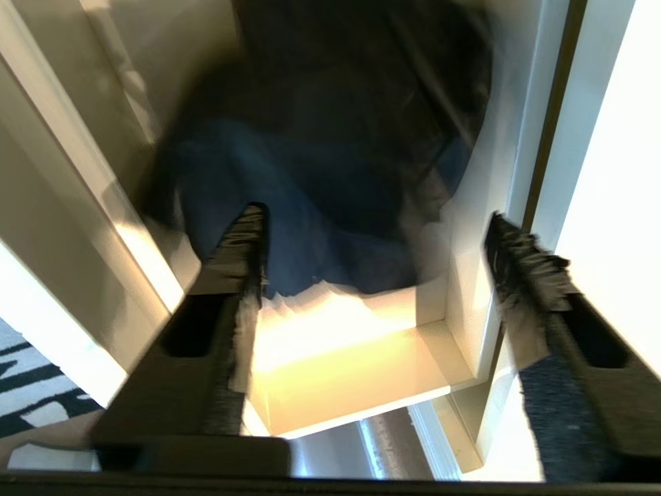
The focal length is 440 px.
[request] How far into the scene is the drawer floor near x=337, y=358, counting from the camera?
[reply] Roughly 0.40 m from the viewpoint.
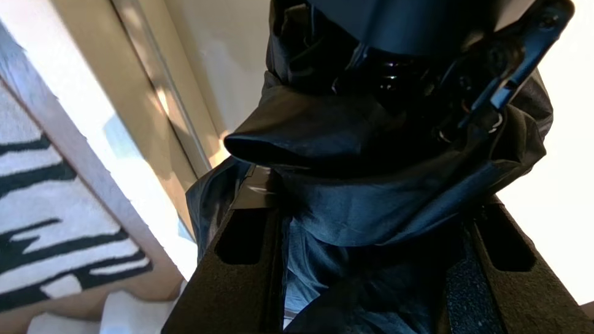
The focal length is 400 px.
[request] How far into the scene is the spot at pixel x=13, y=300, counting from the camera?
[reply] Roughly 0.87 m from the viewpoint.
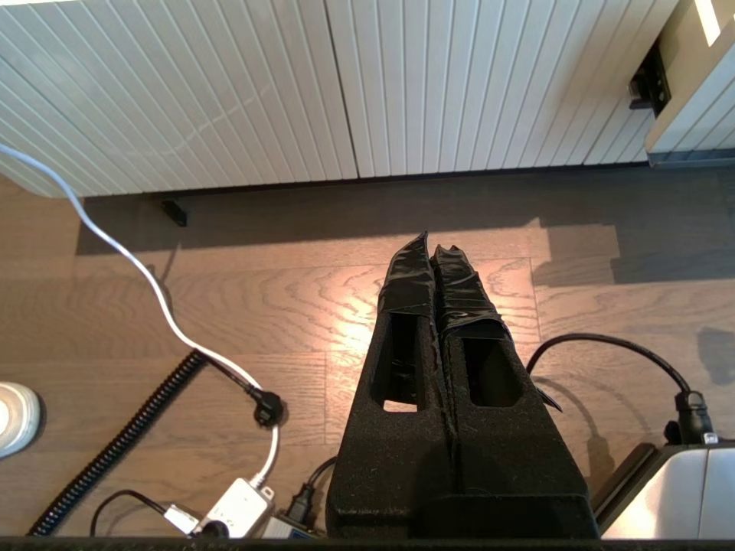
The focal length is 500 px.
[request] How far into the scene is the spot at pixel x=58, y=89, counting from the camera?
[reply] Roughly 0.49 m from the viewpoint.
